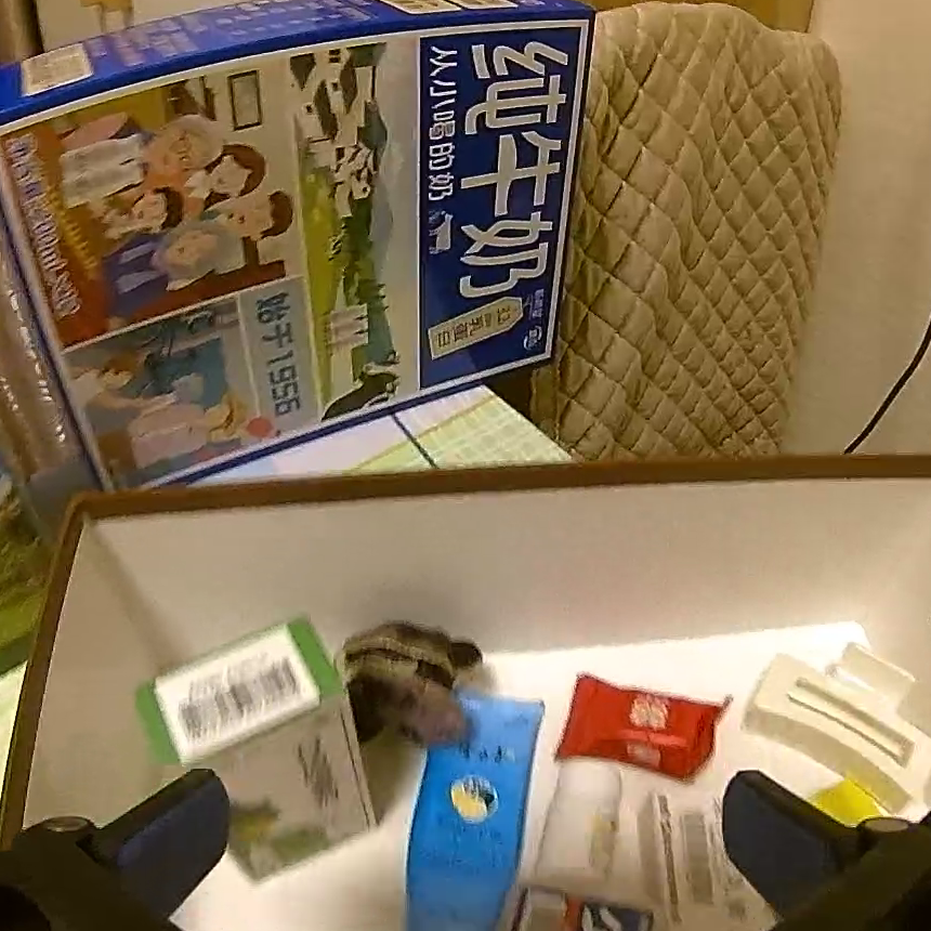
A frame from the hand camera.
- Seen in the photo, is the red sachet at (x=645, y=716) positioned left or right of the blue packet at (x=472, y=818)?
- Right
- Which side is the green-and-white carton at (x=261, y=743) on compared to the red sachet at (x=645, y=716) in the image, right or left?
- Left
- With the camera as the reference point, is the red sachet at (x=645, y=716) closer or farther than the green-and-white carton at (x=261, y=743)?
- Farther
